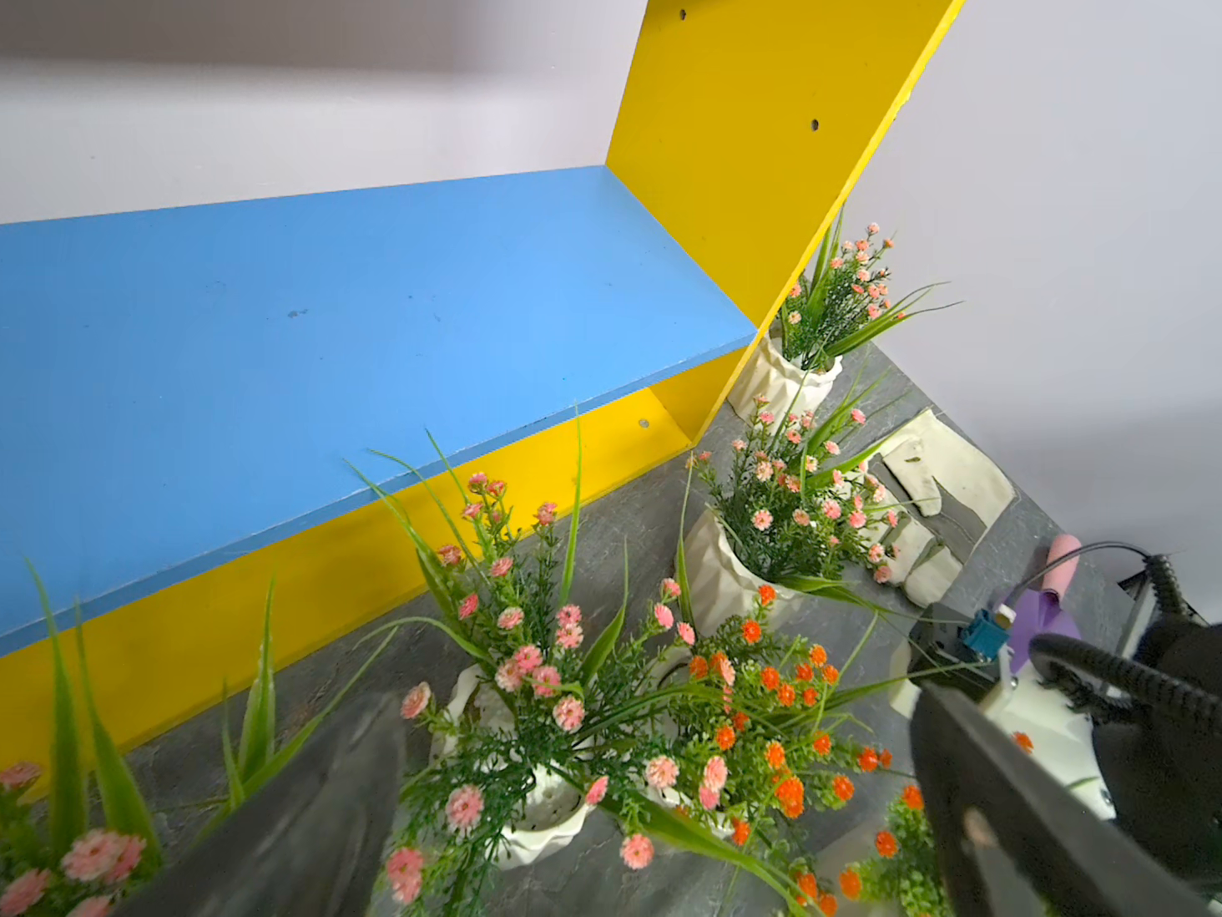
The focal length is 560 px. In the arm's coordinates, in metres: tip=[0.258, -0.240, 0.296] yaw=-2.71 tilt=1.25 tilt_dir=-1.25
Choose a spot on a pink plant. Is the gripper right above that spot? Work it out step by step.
Pink plant: pixel (465, 807)
Where the gripper would land: (516, 856)
Error right in the picture ≈ -0.020 m
Error up in the picture ≈ 0.009 m
Picture right, in the arm's axes = (cos(yaw), sin(yaw)) = (cos(-2.71), sin(-2.71)) = (-0.908, -0.418)
Picture up, in the arm's axes = (-sin(yaw), cos(yaw)) = (0.418, -0.908)
Move = error right × picture right + error up × picture up = -0.020 × (-0.908, -0.418) + 0.009 × (0.418, -0.908) = (0.022, 0.000) m
New position = tip + move = (0.258, -0.240) + (0.022, 0.000) = (0.280, -0.240) m
Length of the move = √(0.022² + 0.000²) = 0.022 m
Lined up (within 0.02 m)? 0.022 ≥ 0.02, so no
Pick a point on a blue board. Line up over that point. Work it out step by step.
Blue board: pixel (119, 386)
Where the gripper would land: (516, 856)
Error right in the picture ≈ -0.195 m
Error up in the picture ≈ 0.144 m
Picture right, in the arm's axes = (cos(yaw), sin(yaw)) = (cos(-2.71), sin(-2.71)) = (-0.908, -0.418)
Picture up, in the arm's axes = (-sin(yaw), cos(yaw)) = (0.418, -0.908)
Move = error right × picture right + error up × picture up = -0.195 × (-0.908, -0.418) + 0.144 × (0.418, -0.908) = (0.237, -0.049) m
New position = tip + move = (0.258, -0.240) + (0.237, -0.049) = (0.495, -0.289) m
Length of the move = √(0.237² + (-0.049)²) = 0.242 m
Already lined up (within 0.02 m)? 0.242 ≥ 0.02, so no
